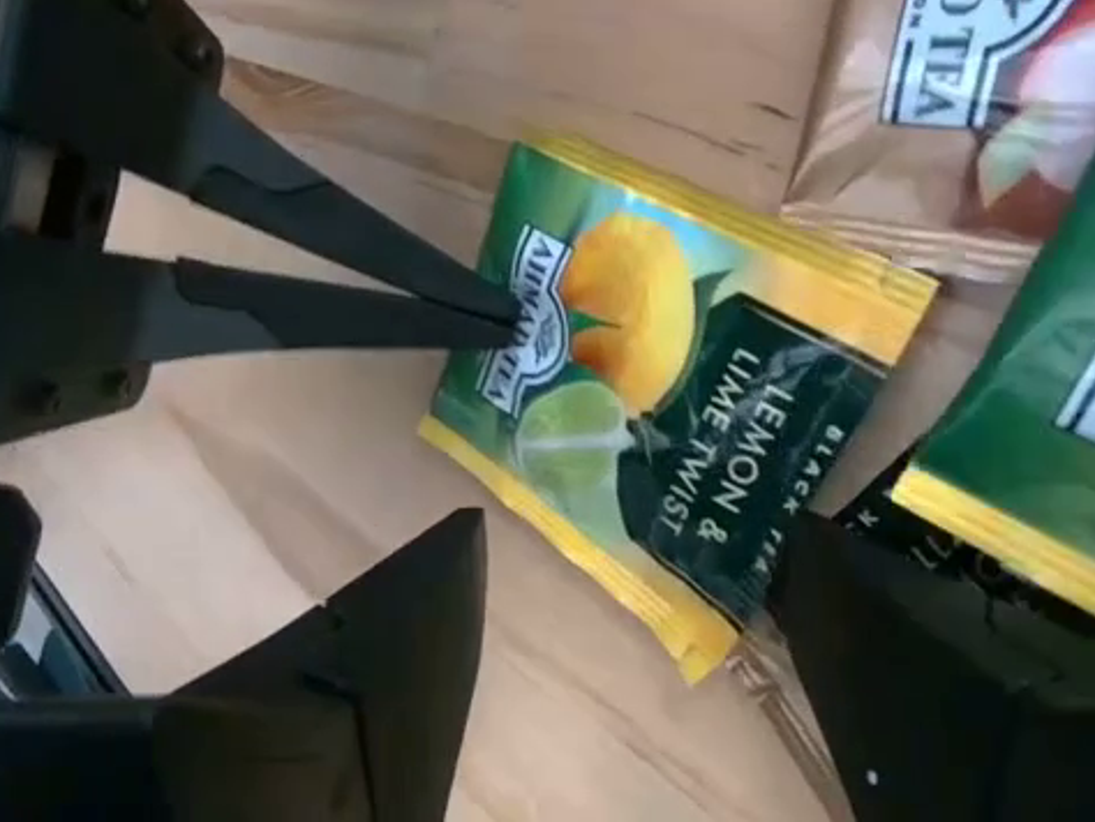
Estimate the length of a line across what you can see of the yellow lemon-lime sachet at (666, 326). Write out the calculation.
Real size: about 6.2 cm
Edges: (551, 539), (732, 206)
Size in the image = sqrt((732 - 551)^2 + (539 - 206)^2) = 379 px
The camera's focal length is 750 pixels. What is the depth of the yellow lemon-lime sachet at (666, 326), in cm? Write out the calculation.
Distance from the camera = focal length * real size / size in the image = 750 * 6.2 / 379 = 12.3 cm
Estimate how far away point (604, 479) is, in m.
0.122
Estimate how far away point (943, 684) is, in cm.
6.7
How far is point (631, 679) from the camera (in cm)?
12.4
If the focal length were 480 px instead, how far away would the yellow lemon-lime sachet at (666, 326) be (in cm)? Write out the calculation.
Distance from the camera = focal length * real size / size in the image = 480 * 6.2 / 379 = 7.9 cm
